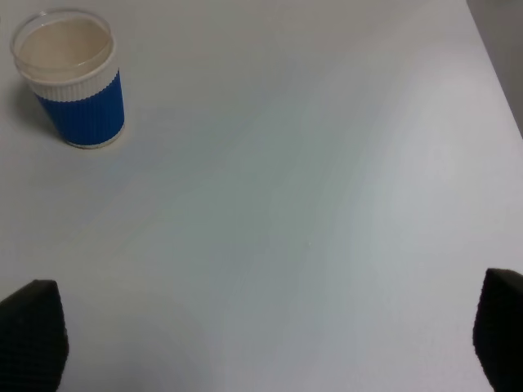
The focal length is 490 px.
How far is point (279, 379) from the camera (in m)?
0.325
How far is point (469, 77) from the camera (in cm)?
51.3
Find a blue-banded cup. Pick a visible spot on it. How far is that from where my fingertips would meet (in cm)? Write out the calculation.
Where the fingertips would meet: at (278, 325), depth ≈ 12.0 cm
Blue-banded cup: at (74, 77), depth ≈ 36.3 cm
Forward = object depth - fingertip depth = 36.3 - 12.0 = 24.3 cm
Right of the fingertips ≈ -14.0 cm
Down from the fingertips ≈ -11.9 cm
Distance = √(forward² + right² + down²) = √(24.3² + (-14.0)² + (-11.9)²) = 30.5 cm
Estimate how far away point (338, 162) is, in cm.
43.8
